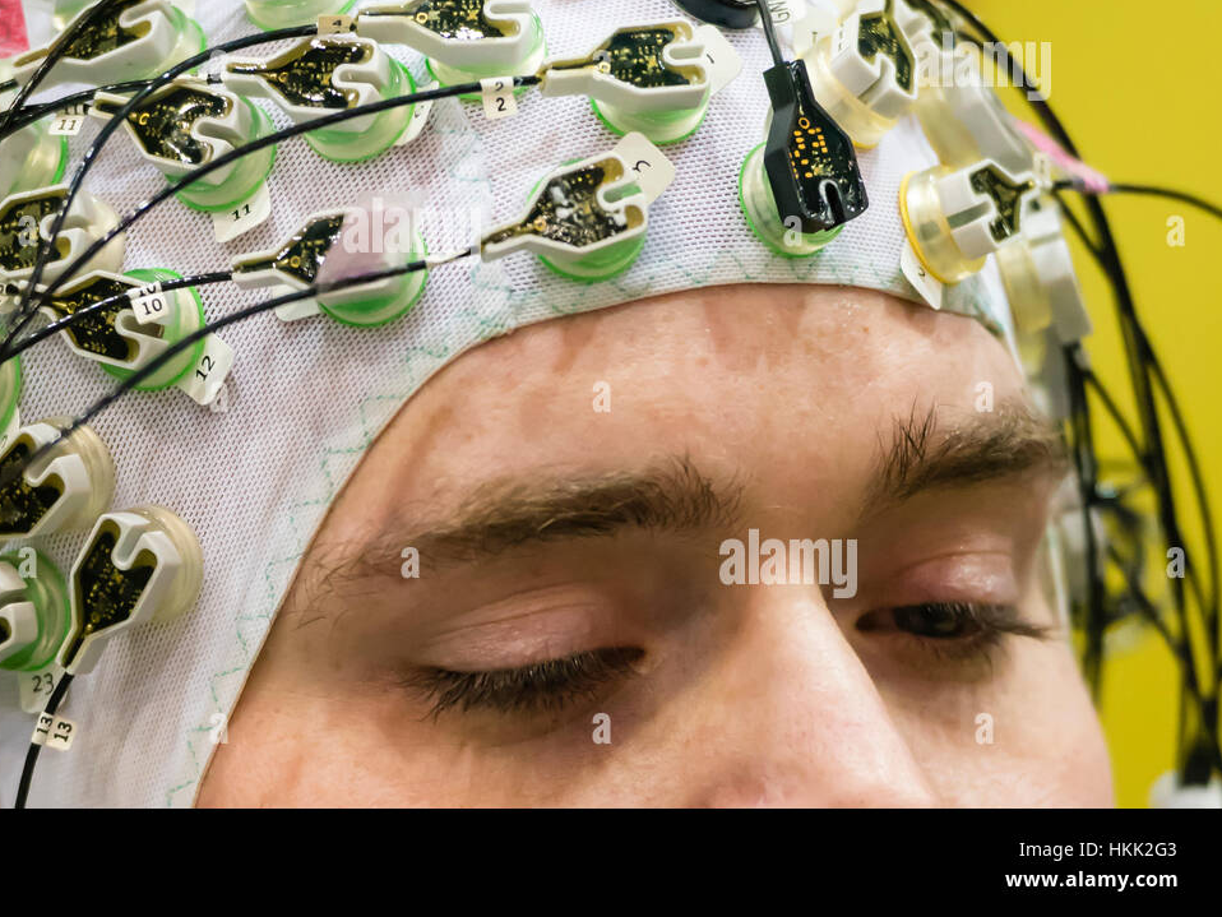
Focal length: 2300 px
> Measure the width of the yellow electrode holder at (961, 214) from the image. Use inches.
About 0.7 inches
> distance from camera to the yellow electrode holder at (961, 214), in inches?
About 14.3 inches
